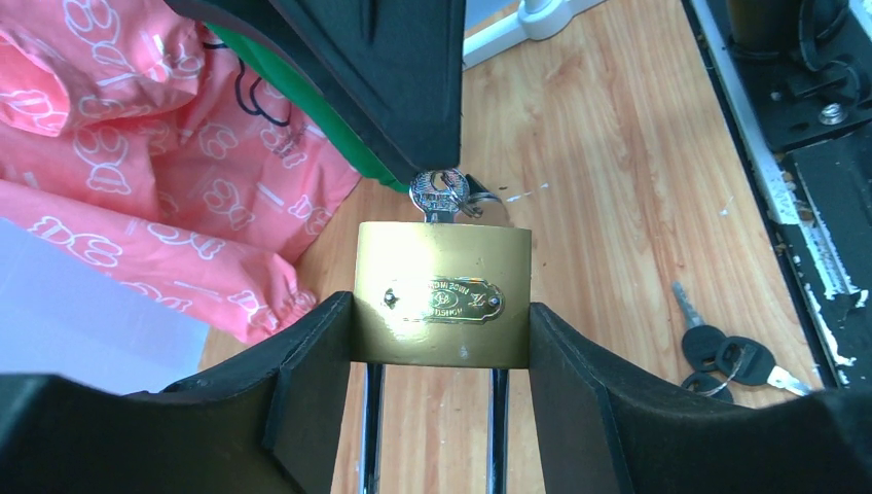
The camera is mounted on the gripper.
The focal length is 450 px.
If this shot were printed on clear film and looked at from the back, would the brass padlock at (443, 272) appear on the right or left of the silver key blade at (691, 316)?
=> Right
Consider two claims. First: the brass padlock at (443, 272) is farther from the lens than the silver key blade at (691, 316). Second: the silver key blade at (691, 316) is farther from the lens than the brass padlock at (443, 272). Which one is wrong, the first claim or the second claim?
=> The first claim
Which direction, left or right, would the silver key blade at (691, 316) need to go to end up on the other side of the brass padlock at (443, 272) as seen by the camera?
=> Left
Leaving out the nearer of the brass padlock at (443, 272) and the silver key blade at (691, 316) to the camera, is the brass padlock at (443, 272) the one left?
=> No
